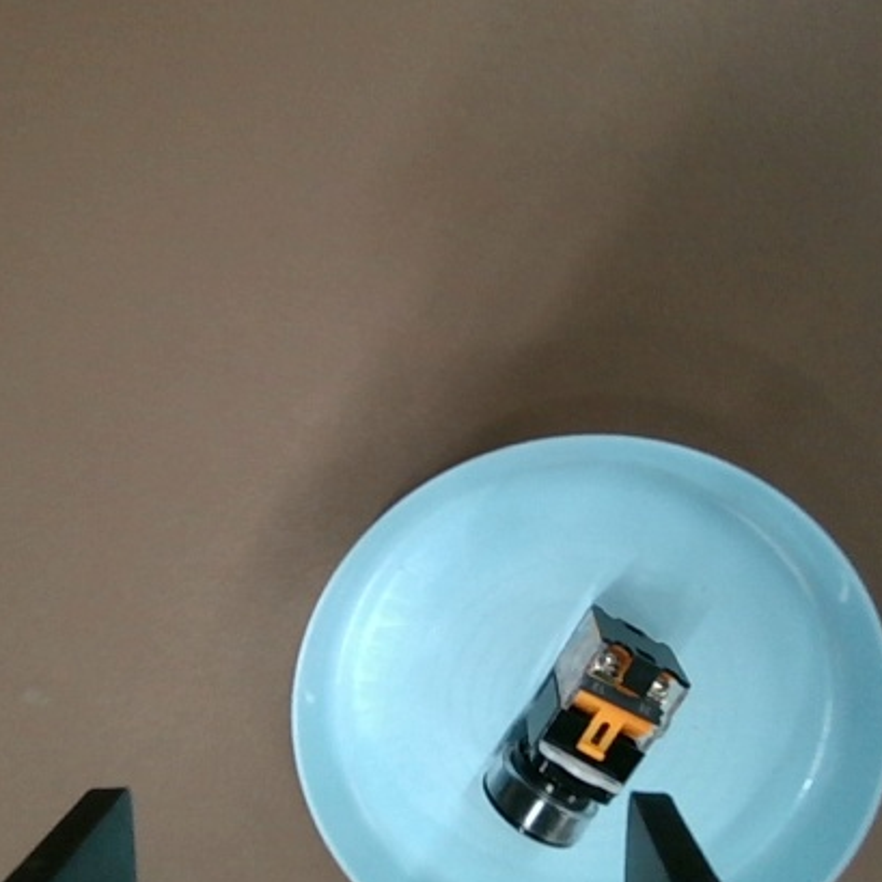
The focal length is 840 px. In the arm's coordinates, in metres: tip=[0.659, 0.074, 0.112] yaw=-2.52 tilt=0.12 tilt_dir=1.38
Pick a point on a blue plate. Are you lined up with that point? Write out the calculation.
Blue plate: at (406, 708)
Going straight down, the gripper lands at: (431, 659)
Gap right in the image ≈ -0.009 m
Gap up in the image ≈ -0.017 m
Image right, in the arm's axes = (cos(yaw), sin(yaw)) = (cos(-2.52), sin(-2.52)) = (-0.813, -0.582)
Image up, in the arm's axes = (-sin(yaw), cos(yaw)) = (0.582, -0.813)
Move = gap right · image right + gap up · image up = -0.009 · (-0.813, -0.582) + (-0.017) · (0.582, -0.813) = (-0.003, 0.019) m
New position = tip + move = (0.659, 0.074) + (-0.003, 0.019) = (0.656, 0.093) m
Distance to move = √((-0.003)² + 0.019²) = 0.019 m
Lined up (within 0.02 m)? 0.019 < 0.02, so yes
